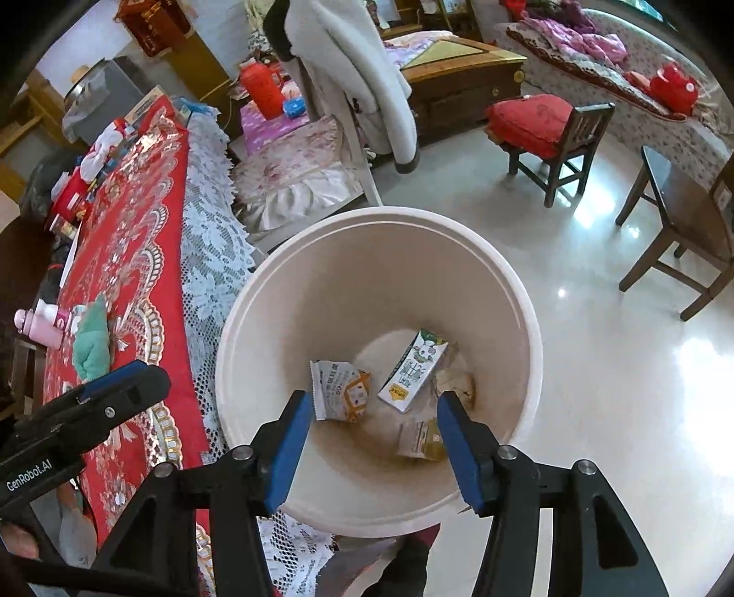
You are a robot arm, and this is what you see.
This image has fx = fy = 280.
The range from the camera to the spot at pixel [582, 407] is 0.685 m.
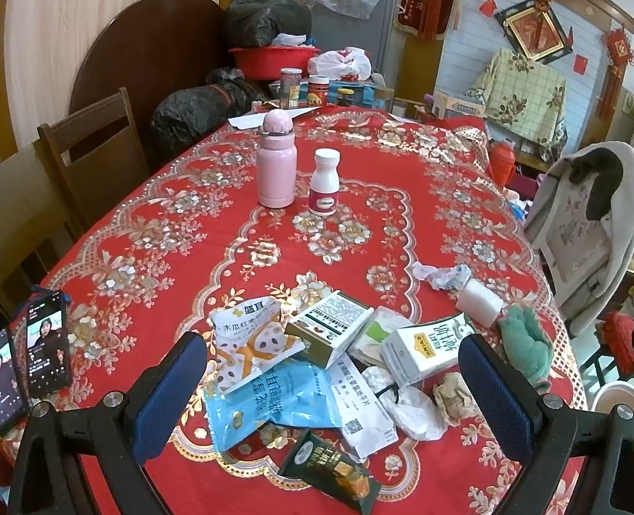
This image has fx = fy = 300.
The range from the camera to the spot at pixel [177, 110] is 0.818 m.
